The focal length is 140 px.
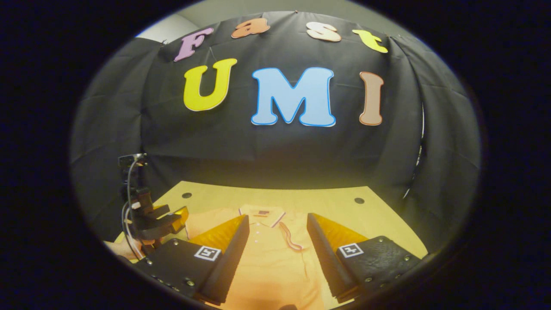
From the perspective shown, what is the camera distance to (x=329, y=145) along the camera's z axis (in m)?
0.572

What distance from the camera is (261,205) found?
54.0 centimetres

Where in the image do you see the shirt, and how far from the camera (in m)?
(275, 258), 0.279 m

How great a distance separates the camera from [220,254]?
6.3 cm

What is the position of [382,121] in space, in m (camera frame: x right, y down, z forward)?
(0.520, -0.210, 0.501)

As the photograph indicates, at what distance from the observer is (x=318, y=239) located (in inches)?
3.84

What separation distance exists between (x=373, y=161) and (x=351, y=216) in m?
0.363

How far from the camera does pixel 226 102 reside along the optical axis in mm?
539

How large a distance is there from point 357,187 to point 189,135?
3.093 feet

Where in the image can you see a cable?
(128, 190)

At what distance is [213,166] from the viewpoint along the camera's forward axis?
628 mm

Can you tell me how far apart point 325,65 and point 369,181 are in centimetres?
72.3

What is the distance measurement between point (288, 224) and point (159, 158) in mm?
805

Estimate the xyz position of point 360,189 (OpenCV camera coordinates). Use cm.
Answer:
(45.8, 18.8, 63.1)

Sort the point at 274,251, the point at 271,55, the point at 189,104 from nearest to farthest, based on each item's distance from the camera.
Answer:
1. the point at 274,251
2. the point at 271,55
3. the point at 189,104

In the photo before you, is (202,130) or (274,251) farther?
(202,130)

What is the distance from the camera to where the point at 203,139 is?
58.9 cm

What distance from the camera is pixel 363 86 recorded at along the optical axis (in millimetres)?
450

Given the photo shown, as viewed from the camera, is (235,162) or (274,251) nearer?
(274,251)
